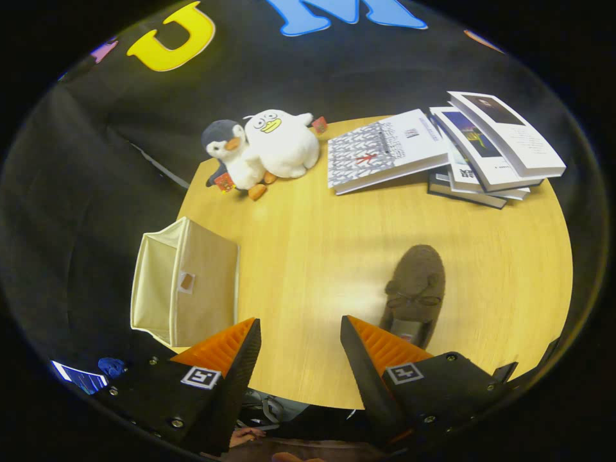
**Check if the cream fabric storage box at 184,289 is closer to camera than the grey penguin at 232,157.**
yes

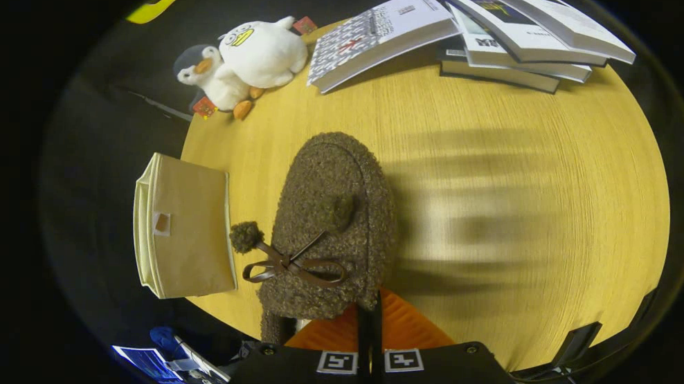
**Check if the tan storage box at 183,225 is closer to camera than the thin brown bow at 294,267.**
no

